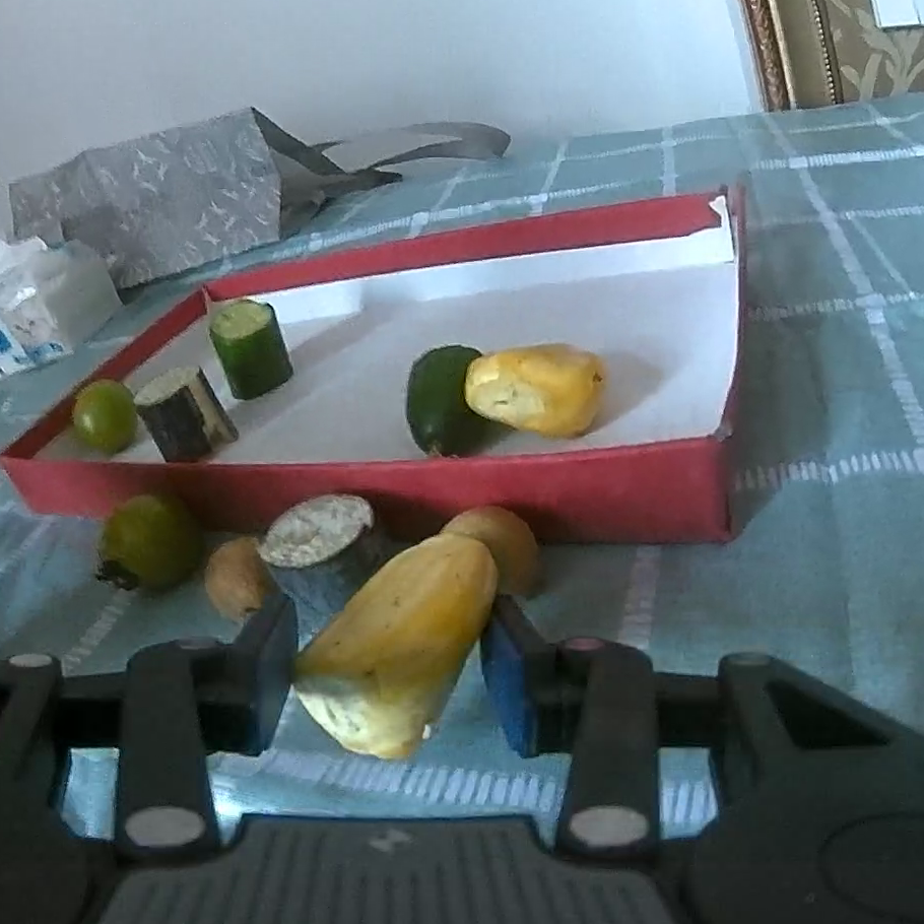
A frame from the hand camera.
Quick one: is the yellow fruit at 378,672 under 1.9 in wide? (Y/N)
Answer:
Y
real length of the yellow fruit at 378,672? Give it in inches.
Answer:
1.7 in
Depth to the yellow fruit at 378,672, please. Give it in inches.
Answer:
4.7 in
